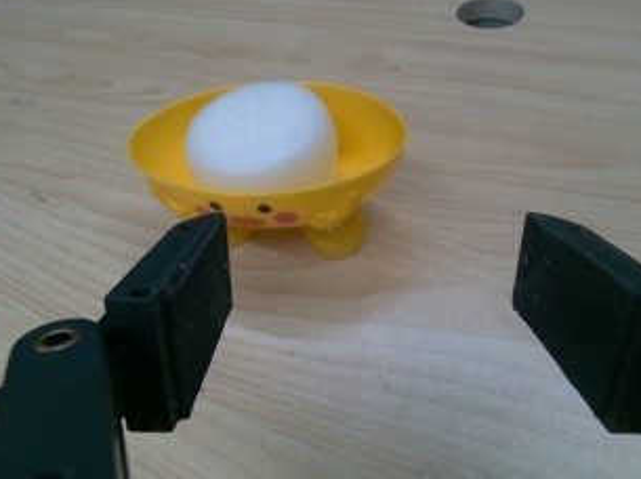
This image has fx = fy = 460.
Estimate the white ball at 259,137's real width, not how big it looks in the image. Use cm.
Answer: about 6.4 centimeters
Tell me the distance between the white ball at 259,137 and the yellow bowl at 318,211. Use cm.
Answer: about 3.8 centimeters
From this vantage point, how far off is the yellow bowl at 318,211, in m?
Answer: about 0.186 meters
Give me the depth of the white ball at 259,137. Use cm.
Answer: about 18.5 centimeters
